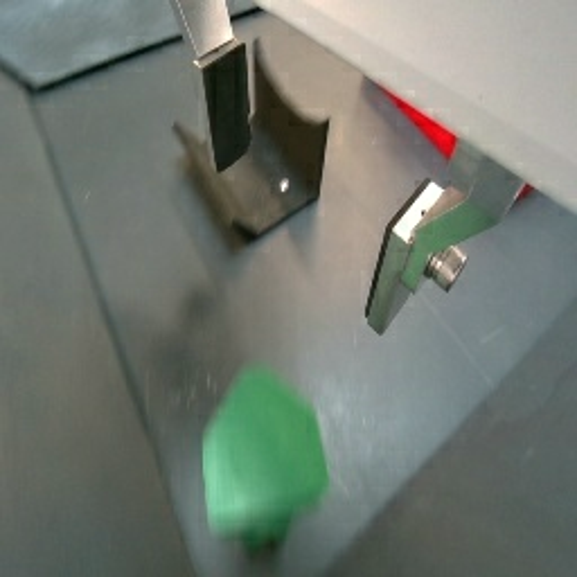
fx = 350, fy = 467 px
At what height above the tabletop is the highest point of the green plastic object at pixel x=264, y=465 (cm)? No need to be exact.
approximately 15cm

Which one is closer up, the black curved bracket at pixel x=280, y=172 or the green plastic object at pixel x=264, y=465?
the green plastic object

